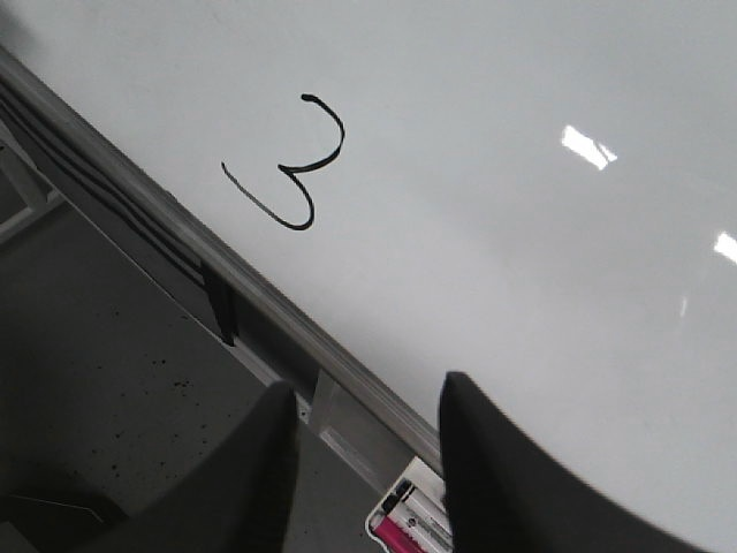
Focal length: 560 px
Is the gap between the camera and the surface at (88, 296) smaller than 500 millimetres? Return JSON.
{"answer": false}
From where the camera is, is the surface at (105, 287) the more distant one compared to the surface at (327, 118)? Return JSON.
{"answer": true}
I'm wondering how far the surface at (105, 287) is from the surface at (327, 118). In millimeters, please. Return JSON.
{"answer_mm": 1066}
please estimate depth for the surface at (38, 343)
In millimeters, please. Return JSON.
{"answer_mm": 1144}
